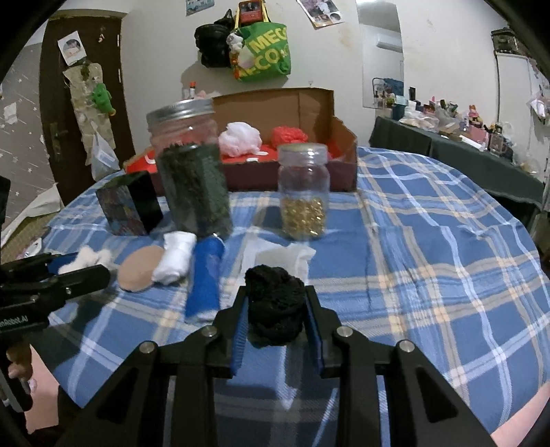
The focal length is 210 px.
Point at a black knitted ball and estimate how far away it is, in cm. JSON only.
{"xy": [275, 306], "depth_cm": 9.8}
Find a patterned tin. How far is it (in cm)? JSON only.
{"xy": [129, 206], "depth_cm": 18.8}
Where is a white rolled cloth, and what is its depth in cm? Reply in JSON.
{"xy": [175, 261], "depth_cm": 14.6}
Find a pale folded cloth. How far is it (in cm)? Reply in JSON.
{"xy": [278, 257], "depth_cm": 16.1}
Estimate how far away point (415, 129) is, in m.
0.69
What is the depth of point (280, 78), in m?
1.02
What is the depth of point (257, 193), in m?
0.25
